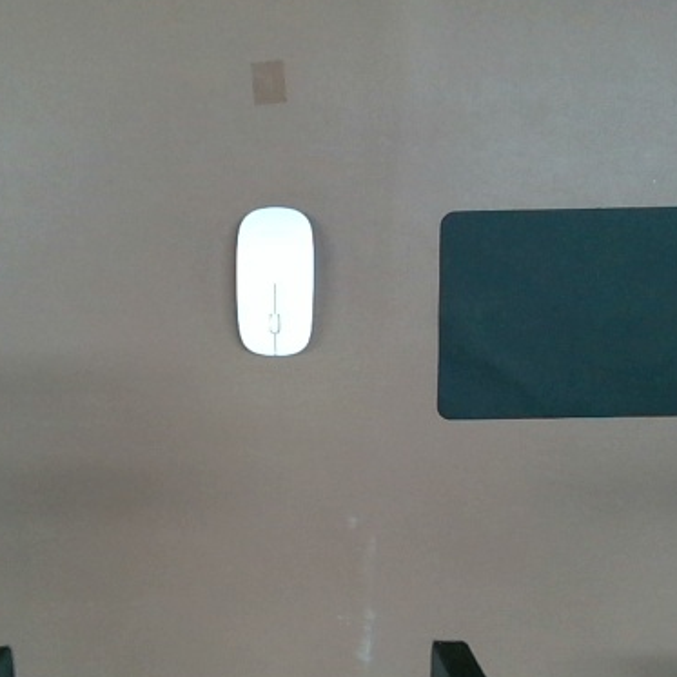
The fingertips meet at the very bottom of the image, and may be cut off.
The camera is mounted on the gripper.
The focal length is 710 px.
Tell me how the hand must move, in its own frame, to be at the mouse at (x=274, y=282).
1.3 centimetres to the right, then 11.2 centimetres up, then 38.2 centimetres forward
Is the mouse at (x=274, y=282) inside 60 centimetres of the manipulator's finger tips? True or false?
True
